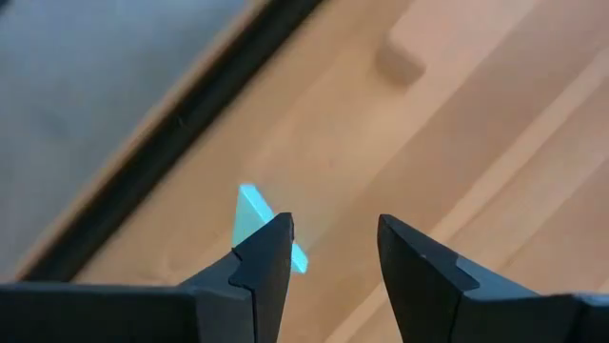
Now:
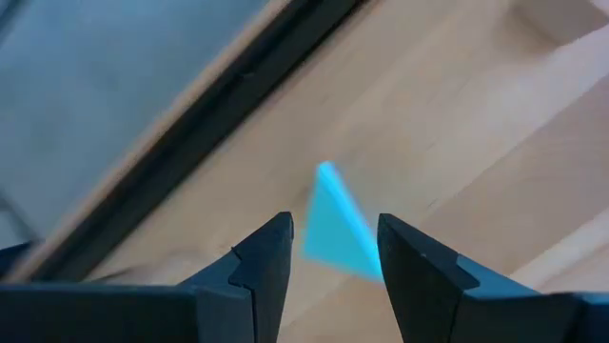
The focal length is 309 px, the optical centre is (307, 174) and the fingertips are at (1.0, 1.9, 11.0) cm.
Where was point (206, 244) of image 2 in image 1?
[157, 264]
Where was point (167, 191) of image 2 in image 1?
[121, 220]
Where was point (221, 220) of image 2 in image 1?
[168, 242]
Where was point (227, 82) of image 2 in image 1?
[168, 124]
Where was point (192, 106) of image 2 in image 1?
[140, 145]
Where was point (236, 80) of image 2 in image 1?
[174, 123]
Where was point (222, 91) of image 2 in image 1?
[164, 131]
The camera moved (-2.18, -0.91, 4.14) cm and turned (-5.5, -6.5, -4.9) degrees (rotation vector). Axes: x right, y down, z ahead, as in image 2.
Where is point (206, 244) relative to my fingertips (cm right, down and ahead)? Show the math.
In image 1: (157, 264)
Lens distortion: small
Without the rotation = (157, 264) rotated by (5.5, 6.5, 4.9) degrees = (195, 218)
Disparity in y = 218 - 244 = -26 px
Pixels from centre = 218 - 174 = 44 px
Depth = (focal length * move down - pixels from centre * move ahead) / disparity = (309 * (-0.91) - 44 * 4.14) / (-26) = (-281.19 - 182.16) / (-26) = -463.35 / (-26) = 17.8 cm
Right of the camera = (x - centre x) * depth / focal length = (206 - 307) * 17.8 / 309 = -5.8 cm
Down from the camera = (y - centre y) * depth / focal length = (244 - 174) * 17.8 / 309 = 4.0 cm
Offset = (right, down, depth) - fingertips = (-5.8, 4.0, 17.8) - (1.0, 1.9, 11.0) = (-6.8, 2.1, 6.8) cm
Between the fingers? no
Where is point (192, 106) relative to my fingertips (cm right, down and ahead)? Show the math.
In image 1: (140, 145)
Lens distortion: small
Without the rotation = (140, 145) rotated by (5.5, 6.5, 4.9) degrees = (185, 105)
Disparity in x = 185 - 192 = -7 px, too small to triangulate
Estimated depth ~ 14.6 cm
Right of the camera = (x - centre x) * depth / focal length = (192 - 307) * 14.6 / 309 = -5.4 cm
Down from the camera = (y - centre y) * depth / focal length = (106 - 174) * 14.6 / 309 = -3.2 cm
Offset = (right, down, depth) - fingertips = (-5.4, -3.2, 14.6) - (1.0, 1.9, 11.0) = (-6.4, -5.1, 3.6) cm
Between the fingers? no
